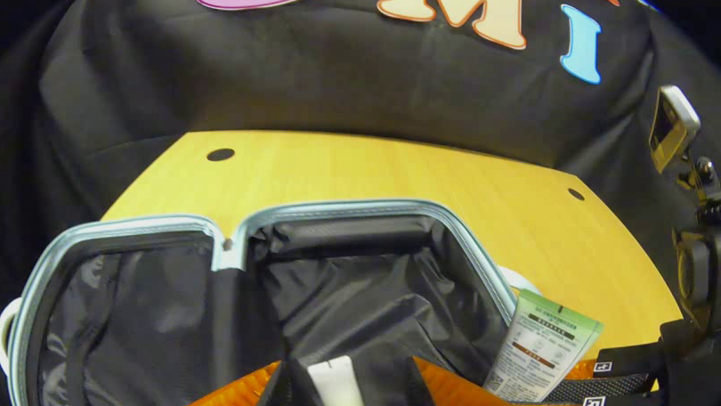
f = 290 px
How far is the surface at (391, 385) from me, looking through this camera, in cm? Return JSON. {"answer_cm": 18.5}
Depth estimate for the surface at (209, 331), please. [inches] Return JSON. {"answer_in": 5.8}
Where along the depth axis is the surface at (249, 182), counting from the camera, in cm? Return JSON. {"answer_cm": 42.0}
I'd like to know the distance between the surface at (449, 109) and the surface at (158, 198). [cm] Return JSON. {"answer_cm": 59.1}
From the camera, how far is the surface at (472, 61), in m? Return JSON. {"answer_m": 0.497}
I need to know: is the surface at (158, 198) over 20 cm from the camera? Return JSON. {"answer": true}
